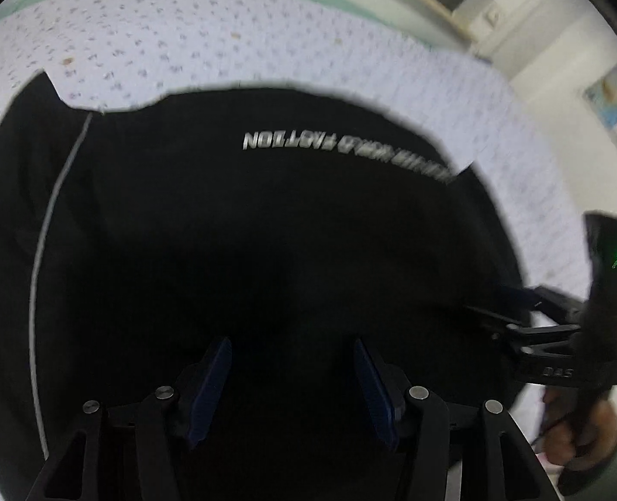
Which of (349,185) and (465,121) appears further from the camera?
(465,121)

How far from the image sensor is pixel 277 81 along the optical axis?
0.29 meters

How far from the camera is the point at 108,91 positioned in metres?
0.18

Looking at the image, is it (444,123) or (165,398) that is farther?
(444,123)

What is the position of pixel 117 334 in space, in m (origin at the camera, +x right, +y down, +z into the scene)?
(-0.085, 0.036, 0.092)

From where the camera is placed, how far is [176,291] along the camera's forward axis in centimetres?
10.8

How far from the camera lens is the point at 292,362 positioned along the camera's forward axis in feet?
0.36

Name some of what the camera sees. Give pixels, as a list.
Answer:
- bed (180,40)

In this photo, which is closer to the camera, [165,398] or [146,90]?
[165,398]

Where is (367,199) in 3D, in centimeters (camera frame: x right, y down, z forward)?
(3.4, -2.9, 14.8)

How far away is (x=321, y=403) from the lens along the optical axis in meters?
0.10

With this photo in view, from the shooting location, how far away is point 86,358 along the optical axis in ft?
0.27

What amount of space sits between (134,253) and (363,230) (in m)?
0.12

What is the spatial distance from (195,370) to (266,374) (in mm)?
35

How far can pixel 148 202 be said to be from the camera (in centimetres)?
11.6

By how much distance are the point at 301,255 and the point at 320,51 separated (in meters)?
0.41

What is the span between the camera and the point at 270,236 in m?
0.13

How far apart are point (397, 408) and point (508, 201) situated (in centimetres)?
55.5
